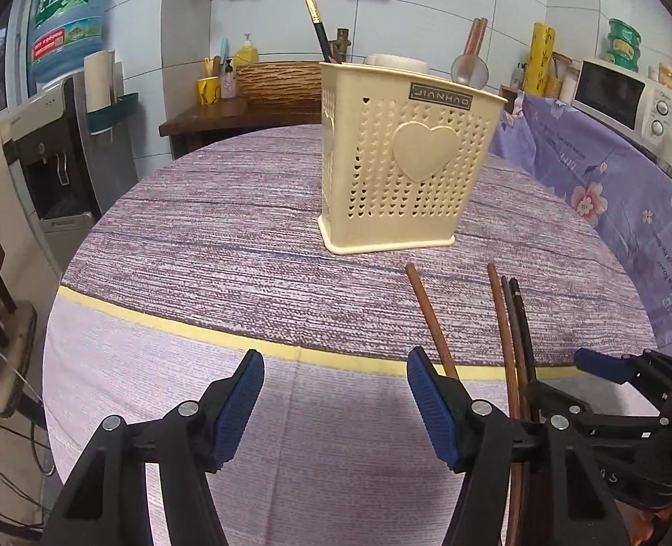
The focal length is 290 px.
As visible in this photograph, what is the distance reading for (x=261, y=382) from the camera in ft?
0.360

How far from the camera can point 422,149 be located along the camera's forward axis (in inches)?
7.41

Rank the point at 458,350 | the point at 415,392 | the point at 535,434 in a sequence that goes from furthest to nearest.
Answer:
the point at 458,350 → the point at 415,392 → the point at 535,434

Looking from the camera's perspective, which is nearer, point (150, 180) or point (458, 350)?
point (458, 350)

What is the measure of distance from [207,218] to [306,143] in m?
0.259

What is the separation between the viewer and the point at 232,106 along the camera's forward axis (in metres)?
0.763

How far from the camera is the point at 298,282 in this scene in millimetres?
220

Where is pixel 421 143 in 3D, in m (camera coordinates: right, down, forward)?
(0.062, -0.094, 0.185)

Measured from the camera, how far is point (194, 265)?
0.224 meters

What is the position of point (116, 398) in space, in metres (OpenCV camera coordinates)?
(-0.144, 0.081, 0.131)

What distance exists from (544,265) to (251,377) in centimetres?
31.9

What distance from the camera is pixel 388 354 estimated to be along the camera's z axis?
7.01 inches

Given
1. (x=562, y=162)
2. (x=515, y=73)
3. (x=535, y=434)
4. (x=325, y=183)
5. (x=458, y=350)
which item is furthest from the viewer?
(x=515, y=73)

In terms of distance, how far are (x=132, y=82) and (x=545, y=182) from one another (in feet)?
4.567

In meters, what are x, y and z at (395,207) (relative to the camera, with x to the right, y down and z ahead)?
(0.049, -0.054, 0.227)

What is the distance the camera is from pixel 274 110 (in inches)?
26.88

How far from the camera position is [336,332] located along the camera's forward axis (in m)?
0.188

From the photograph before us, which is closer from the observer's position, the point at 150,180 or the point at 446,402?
the point at 446,402

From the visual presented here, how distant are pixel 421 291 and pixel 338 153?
12.1cm

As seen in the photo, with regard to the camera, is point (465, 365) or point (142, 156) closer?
point (465, 365)

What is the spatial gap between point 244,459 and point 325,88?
247 millimetres

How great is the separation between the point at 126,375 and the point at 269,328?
11.0 centimetres

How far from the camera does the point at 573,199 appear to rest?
614mm
